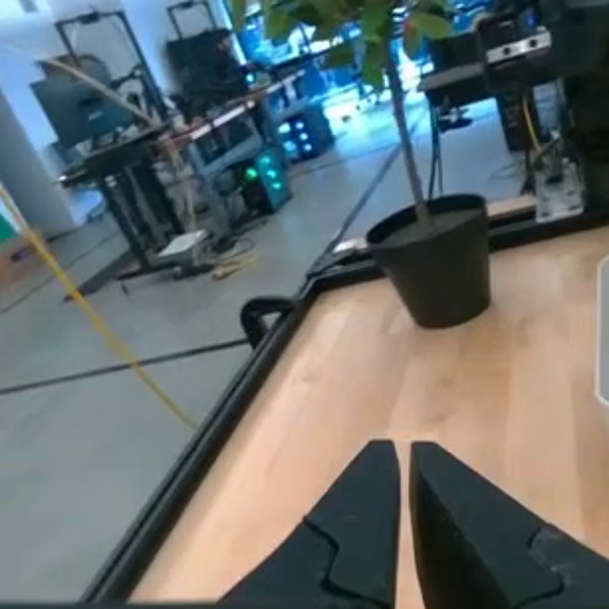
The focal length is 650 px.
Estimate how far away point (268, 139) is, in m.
4.99
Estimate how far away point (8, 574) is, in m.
2.08
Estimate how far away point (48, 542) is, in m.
2.16
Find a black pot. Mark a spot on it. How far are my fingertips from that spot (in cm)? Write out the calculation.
Where the fingertips would meet: pixel (407, 475), depth ~ 11.0 cm
Black pot: pixel (433, 256), depth ~ 57.2 cm
Forward = object depth - fingertip depth = 57.2 - 11.0 = 46.2 cm
Right of the fingertips ~ 6.6 cm
Down from the fingertips ~ -11.4 cm
Straight-line distance = sqrt(forward**2 + right**2 + down**2) = sqrt(46.2**2 + 6.6**2 + (-11.4)**2) = 48.0 cm
